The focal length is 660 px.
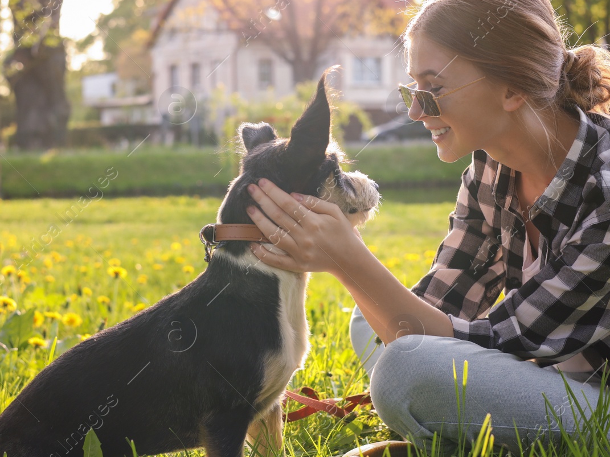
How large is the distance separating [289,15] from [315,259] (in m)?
28.2

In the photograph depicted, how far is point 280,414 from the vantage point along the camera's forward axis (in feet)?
8.93

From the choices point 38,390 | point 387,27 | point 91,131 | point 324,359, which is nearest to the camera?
point 38,390

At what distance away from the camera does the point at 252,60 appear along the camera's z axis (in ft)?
124

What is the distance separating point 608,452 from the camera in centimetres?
221

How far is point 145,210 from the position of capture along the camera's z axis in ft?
47.3

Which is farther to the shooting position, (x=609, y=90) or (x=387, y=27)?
(x=387, y=27)

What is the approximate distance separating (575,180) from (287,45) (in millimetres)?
31881

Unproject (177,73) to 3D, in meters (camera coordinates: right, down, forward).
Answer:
(-7.91, -9.65, 40.59)

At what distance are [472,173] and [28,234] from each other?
8569 millimetres

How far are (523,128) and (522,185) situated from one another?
0.41 metres

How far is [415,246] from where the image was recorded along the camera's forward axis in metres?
8.64

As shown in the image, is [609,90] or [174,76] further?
[174,76]

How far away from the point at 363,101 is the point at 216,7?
12855mm

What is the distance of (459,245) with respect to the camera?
3.20 meters

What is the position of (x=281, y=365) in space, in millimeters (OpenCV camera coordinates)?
(-87, 505, 2436)

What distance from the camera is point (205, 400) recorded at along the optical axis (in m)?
2.37

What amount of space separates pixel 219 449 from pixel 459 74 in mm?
1645

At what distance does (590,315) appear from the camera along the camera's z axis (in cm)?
231

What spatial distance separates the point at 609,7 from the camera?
1965cm

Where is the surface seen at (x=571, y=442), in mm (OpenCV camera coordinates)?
(875, 703, 2187)

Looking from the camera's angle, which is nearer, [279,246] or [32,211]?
[279,246]

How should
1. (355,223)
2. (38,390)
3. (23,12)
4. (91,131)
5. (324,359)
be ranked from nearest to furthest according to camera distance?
(38,390), (355,223), (324,359), (23,12), (91,131)
